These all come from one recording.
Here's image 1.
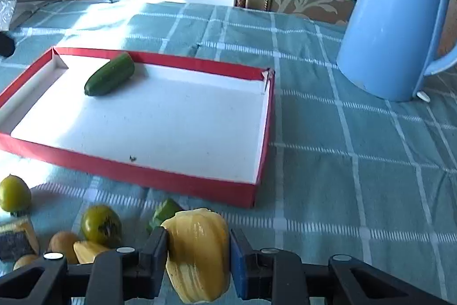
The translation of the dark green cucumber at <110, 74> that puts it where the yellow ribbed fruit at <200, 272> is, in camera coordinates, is 11.0 cm right, 14.8 cm down and 26.6 cm back.
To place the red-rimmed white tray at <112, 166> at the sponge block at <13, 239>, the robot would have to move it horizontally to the left in the image.
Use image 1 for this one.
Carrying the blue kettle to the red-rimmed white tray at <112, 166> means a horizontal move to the left in the frame.
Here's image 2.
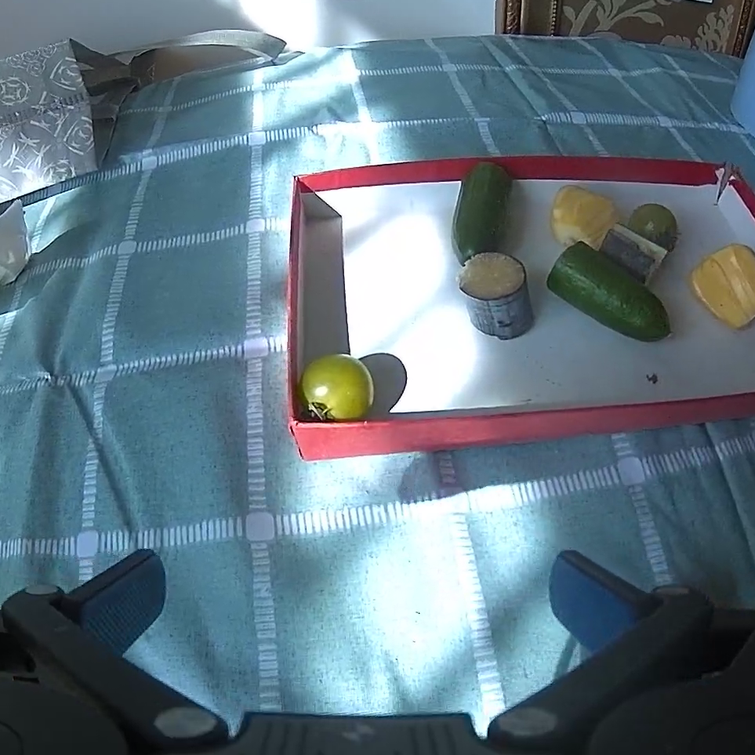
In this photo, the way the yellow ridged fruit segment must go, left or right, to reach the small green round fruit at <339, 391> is left.
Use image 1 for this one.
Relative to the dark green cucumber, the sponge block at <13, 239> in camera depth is closer.
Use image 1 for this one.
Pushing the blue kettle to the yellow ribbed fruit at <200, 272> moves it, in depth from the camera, closer
